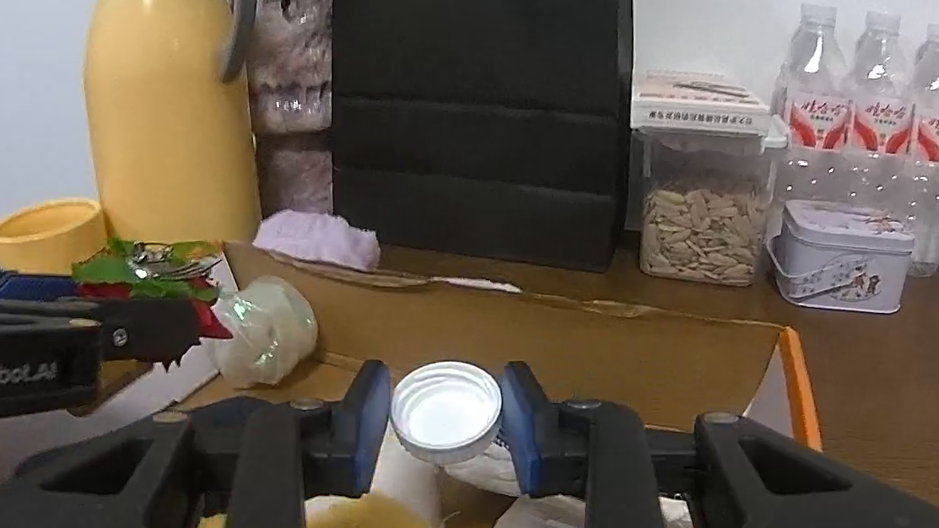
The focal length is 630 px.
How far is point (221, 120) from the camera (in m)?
0.456
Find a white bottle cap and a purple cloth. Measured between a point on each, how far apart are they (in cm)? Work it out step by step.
White bottle cap: pixel (447, 406), depth: about 13.9 cm
Purple cloth: pixel (302, 235), depth: about 43.4 cm
Difference in the image plane: about 10.7 cm
Depth difference = 43.4 - 13.9 = 29.5 cm
Straight-line distance = sqrt(difference in the image plane^2 + depth difference^2) = sqrt(10.7^2 + 29.5^2) = 31.4 cm
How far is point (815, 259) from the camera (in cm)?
40.8
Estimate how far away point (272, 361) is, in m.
0.326
